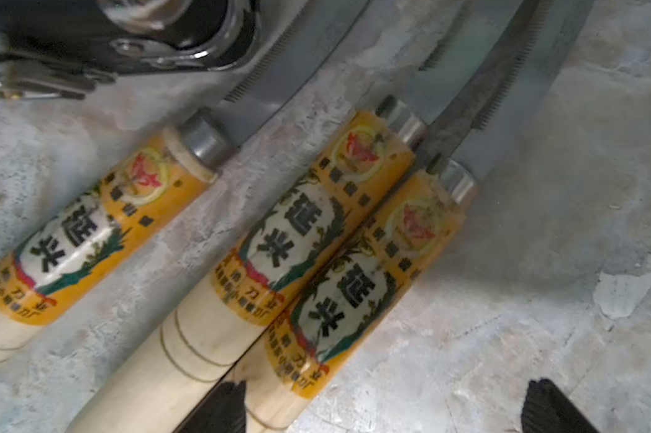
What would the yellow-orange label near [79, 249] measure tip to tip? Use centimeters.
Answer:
Approx. 6.3 cm.
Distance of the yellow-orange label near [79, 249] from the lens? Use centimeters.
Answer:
Approx. 11.9 cm.
